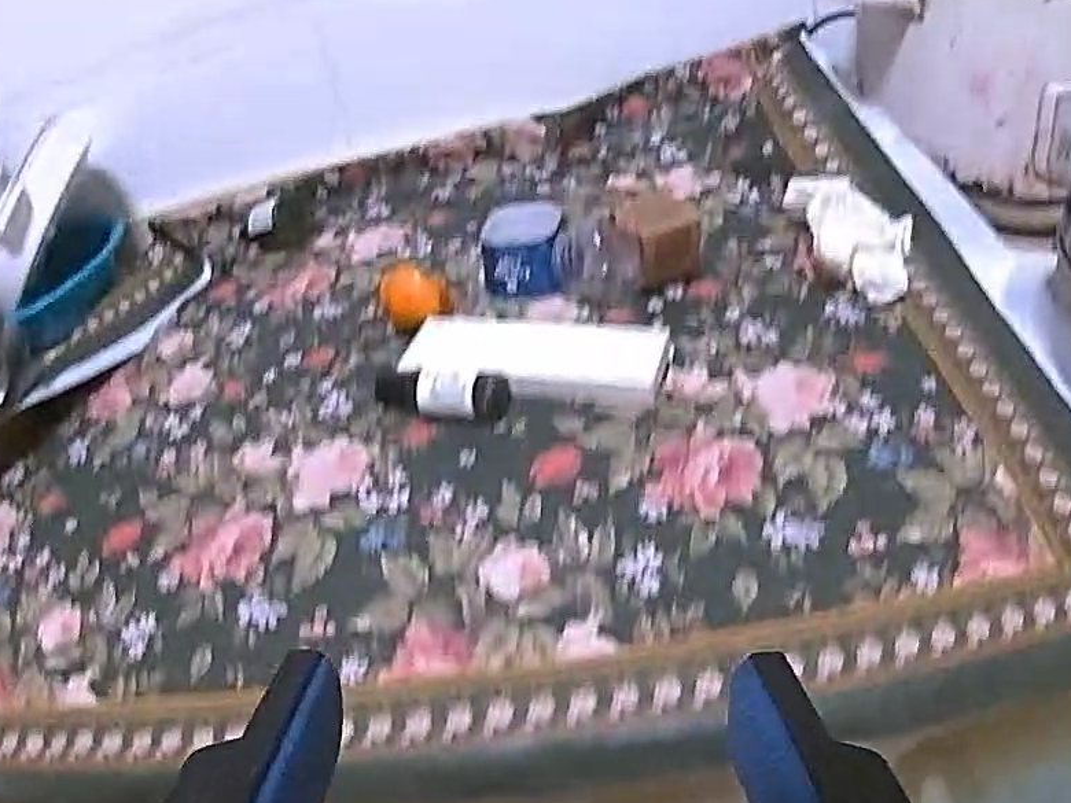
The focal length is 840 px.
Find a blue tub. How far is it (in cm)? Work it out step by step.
Position in the image: (522, 250)
Endpoints: (479, 251), (563, 251)
Span in the image = 563 − 479 = 84 px
Actual span ≈ 5.4 cm
Distance from the camera = focal length × actual span / span in the image = 840 × 5.4 / 84 = 54.0 cm
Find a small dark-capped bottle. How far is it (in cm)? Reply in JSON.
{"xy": [444, 394], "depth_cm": 45.9}
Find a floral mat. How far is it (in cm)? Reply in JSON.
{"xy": [554, 545], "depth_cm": 39.2}
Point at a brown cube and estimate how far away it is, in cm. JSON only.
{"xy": [659, 236], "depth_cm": 48.5}
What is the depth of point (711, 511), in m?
0.390
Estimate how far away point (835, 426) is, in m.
0.414
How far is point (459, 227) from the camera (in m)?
0.646
